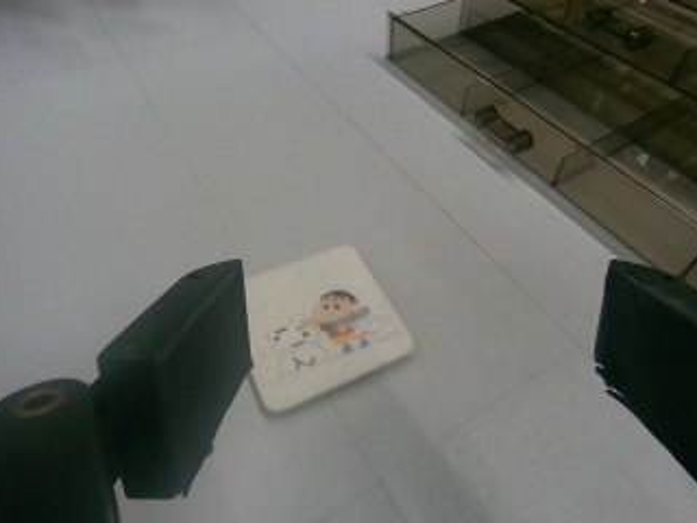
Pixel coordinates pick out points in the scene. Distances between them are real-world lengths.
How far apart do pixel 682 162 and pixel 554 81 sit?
0.289 feet

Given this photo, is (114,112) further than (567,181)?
Yes

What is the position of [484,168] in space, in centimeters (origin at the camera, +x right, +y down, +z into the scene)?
(7.1, -4.8, 24.3)

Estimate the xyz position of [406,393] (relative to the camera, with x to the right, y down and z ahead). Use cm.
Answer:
(2.1, 4.7, 16.7)

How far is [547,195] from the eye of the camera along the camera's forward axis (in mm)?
230

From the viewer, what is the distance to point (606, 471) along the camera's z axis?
149 mm

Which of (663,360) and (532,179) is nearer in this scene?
(663,360)

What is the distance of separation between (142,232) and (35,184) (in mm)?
66

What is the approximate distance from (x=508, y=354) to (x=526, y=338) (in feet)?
0.034

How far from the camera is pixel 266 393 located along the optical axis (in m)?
0.162

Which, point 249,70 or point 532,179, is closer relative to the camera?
point 532,179

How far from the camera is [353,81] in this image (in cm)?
29.6

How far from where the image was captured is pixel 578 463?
0.151 meters

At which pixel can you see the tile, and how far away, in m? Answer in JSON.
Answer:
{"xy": [327, 325], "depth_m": 0.178}

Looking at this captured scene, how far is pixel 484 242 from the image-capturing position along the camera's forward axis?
211 mm

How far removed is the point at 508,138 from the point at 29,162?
24.0 cm

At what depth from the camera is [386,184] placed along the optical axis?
0.775 ft

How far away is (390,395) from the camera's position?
167mm
